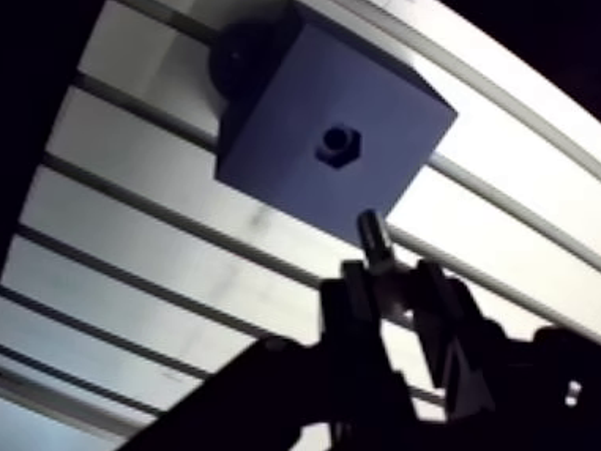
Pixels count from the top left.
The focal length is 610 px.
Prompt: How long would a straight line from the block at pixel (289, 87) to the bolt at pixel (371, 227) be? Give it in inches. Roughly is fine. Leave out the unit.
Response: 3

Prompt: In this picture, how far from the camera is the bolt at pixel (371, 227)? Give it in inches. Roughly is fine. Leave out the unit.
Response: 8

Prompt: What is the distance between the camera and the surface at (220, 231)? Give it in inches. Roughly is fine. Leave out the unit.
Response: 13

Prompt: Tell me how far into the scene the block at pixel (289, 87) sits, measured from the camera. Give it in inches. Roughly is fine. Leave out the unit.
Response: 9

Prompt: Determine whether the surface at (52, 429) is located at a distance greater than 9 inches from the camera. (yes/no)
Response: Yes

Prompt: Work out how far the surface at (93, 243) is from the camera's viewpoint. Give it in inches. Roughly is fine. Leave out the unit.
Response: 13

Prompt: Which of these two is further from the camera: the surface at (223, 254), the surface at (311, 57)?
Response: surface at (223, 254)

Prompt: Work out how far the surface at (357, 125) is from the camera's viewpoint. Give it in inches. Roughly is fine. Leave out the unit.
Response: 9

